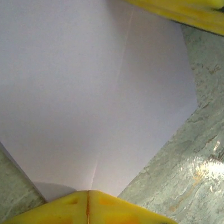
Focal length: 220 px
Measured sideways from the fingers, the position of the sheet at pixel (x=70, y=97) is 0.6 centimetres left.
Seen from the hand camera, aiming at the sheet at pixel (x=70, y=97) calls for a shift up.
